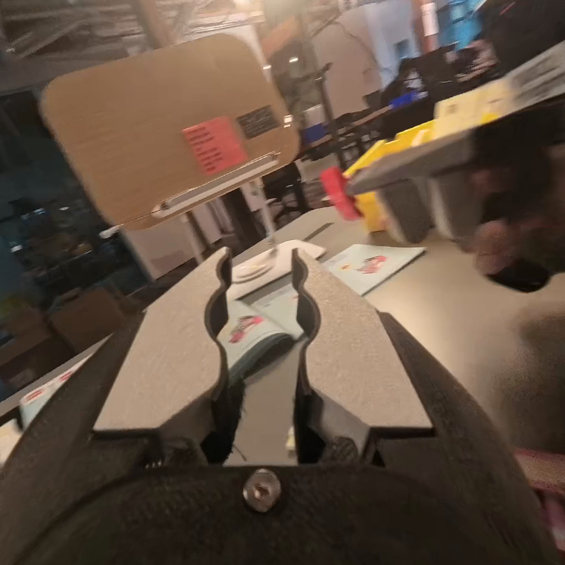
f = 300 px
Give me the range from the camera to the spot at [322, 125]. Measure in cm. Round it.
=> Looks like 230 centimetres.
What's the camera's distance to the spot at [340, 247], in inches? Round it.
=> About 19 inches.
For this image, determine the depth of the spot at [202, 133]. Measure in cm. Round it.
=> Around 47 centimetres.
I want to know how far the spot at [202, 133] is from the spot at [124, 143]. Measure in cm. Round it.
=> 11 centimetres
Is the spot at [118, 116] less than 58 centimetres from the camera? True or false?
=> True
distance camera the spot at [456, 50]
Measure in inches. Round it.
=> 165 inches from the camera.
